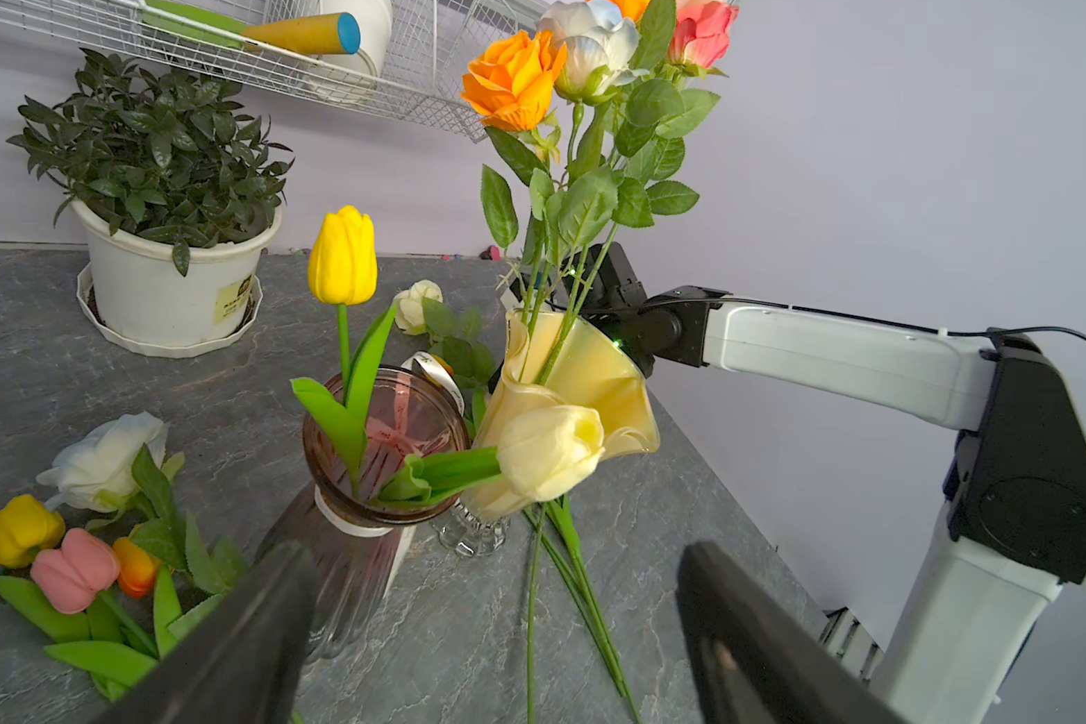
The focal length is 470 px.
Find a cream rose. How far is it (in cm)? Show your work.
Location: (417, 306)
Edge pixels: (403, 330), (427, 279)
Size in pixels = √((427 - 403)² + (330 - 279)²) = 56 px
Physical size ≈ 7.4 cm
Depth = focal length × physical size / size in pixels = 470 × 7.4 / 56 = 62.1 cm
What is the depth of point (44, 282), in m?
0.467
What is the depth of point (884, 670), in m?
0.358
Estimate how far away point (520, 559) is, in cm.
49.3
